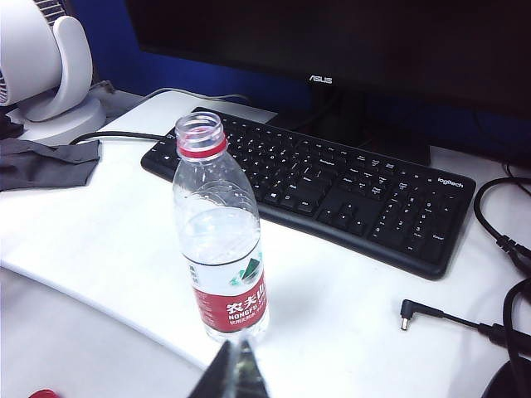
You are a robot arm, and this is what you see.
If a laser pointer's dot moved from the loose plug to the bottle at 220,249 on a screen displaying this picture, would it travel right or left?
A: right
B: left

B: left

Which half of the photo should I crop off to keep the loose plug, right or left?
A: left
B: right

A: left

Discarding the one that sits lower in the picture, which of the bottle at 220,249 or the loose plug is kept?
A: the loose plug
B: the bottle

B: the bottle

